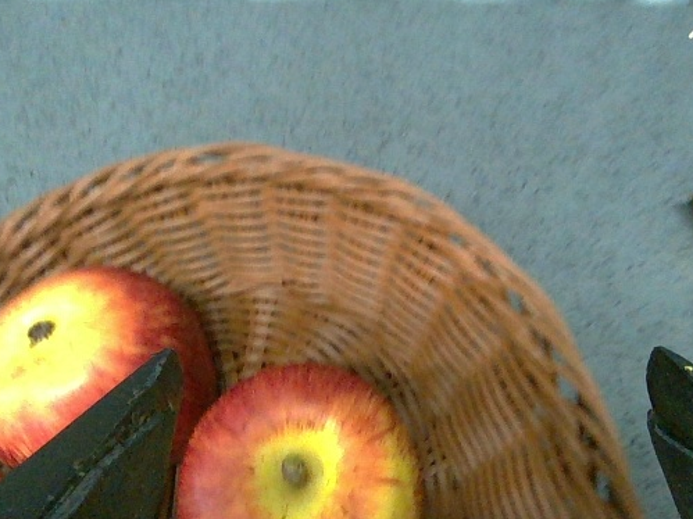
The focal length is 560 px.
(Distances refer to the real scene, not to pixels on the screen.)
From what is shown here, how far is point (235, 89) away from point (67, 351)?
20.6cm

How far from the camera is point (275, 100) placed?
315 mm

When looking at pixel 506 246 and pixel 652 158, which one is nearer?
pixel 506 246

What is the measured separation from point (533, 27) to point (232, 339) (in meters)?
0.273

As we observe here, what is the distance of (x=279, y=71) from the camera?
0.328 m

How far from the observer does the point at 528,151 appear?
0.953 ft

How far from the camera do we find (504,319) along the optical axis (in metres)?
0.174

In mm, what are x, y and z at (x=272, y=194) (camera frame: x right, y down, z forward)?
(-28, -25, 211)

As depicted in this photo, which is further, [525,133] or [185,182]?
[525,133]

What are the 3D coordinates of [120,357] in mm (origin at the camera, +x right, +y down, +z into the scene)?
(-65, 28, 161)

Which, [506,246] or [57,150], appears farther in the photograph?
[57,150]

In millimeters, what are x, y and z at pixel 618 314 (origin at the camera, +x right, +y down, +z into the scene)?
(120, 24, 243)

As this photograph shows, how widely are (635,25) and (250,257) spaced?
0.966ft

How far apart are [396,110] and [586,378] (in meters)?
0.193

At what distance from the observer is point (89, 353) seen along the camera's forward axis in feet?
0.520

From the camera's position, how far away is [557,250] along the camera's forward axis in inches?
10.21

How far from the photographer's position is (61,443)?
7.5 centimetres

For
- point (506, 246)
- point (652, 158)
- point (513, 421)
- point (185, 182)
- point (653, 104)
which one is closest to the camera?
point (513, 421)

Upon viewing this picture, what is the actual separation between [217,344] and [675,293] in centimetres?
20.4

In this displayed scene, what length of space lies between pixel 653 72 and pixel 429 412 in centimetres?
25.4

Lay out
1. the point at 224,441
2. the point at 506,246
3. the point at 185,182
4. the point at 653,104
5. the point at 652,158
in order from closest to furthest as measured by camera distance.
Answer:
the point at 224,441 → the point at 185,182 → the point at 506,246 → the point at 652,158 → the point at 653,104

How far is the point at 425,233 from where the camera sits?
0.190 meters

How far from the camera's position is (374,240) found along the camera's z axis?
0.205 meters
